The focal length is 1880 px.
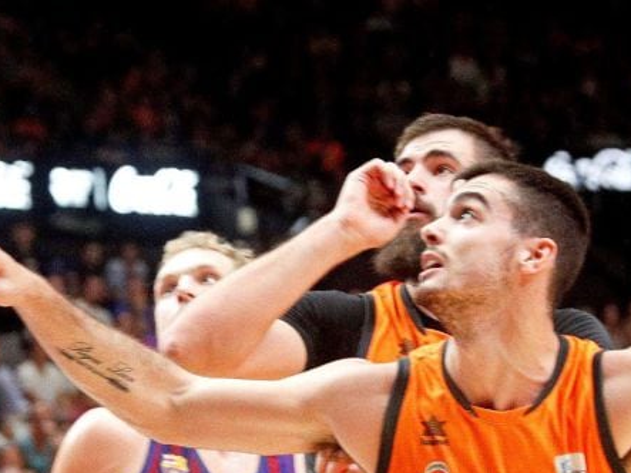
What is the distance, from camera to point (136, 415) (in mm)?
3851

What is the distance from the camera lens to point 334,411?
3980mm

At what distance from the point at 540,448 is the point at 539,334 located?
288 mm

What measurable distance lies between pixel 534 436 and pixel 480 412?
120 millimetres

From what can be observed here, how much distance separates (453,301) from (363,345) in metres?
0.70

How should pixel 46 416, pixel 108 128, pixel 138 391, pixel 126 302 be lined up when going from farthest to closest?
pixel 108 128, pixel 126 302, pixel 46 416, pixel 138 391

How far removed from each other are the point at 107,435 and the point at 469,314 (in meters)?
1.36

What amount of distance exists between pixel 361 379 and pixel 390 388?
0.06m

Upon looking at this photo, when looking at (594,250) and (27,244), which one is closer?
(27,244)

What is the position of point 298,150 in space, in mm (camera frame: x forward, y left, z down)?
(20914, 189, -954)

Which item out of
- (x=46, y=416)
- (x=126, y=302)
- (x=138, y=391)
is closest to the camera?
(x=138, y=391)

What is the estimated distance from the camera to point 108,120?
1969 cm

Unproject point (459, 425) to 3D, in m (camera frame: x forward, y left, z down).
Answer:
(3.97, -0.30, 0.39)

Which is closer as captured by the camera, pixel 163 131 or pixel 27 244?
pixel 27 244

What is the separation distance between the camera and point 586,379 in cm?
402

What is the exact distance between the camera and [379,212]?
421cm

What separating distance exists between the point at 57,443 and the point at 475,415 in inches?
345

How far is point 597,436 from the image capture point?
3.94 meters

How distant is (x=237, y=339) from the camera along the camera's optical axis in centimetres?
430

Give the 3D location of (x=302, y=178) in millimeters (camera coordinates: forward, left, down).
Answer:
(20148, 137, -615)

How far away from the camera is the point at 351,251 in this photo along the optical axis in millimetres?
4176

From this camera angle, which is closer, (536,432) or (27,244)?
(536,432)

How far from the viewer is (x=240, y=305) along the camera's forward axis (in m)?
4.29
